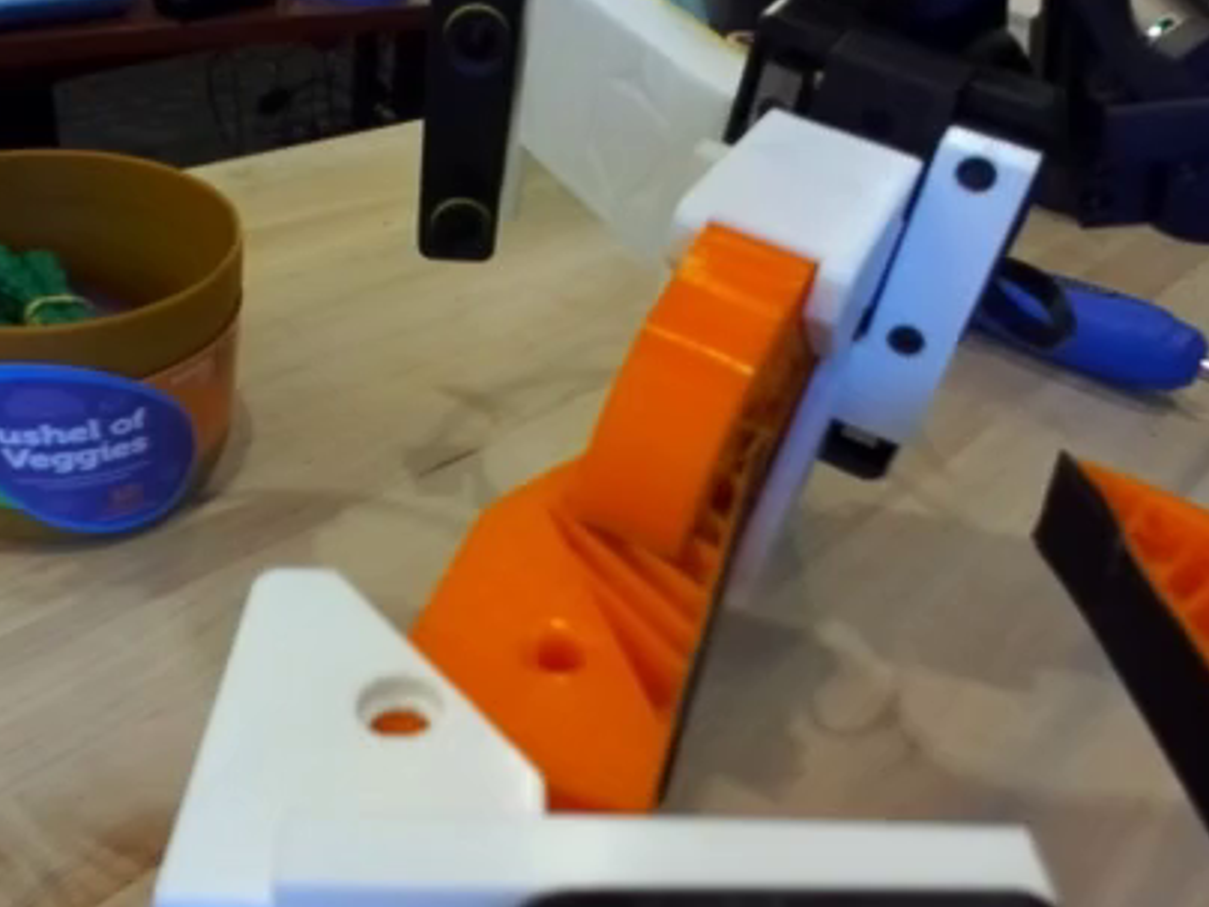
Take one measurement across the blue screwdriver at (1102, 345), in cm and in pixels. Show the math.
Physical span ≈ 4.4 cm
Endpoints: (1092, 378), (1119, 295)
Span in the image = sqrt((1119 - 1092)^2 + (378 - 295)^2) = 87 px
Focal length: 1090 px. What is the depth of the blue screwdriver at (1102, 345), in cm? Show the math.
Depth = focal length * physical span / span in the image = 1090 * 4.4 / 87 = 55.1 cm
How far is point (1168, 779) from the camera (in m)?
0.361
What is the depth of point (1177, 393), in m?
0.585
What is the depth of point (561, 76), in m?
0.299
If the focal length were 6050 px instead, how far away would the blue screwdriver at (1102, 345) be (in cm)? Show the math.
Depth = focal length * physical span / span in the image = 6050 * 4.4 / 87 = 306.0 cm
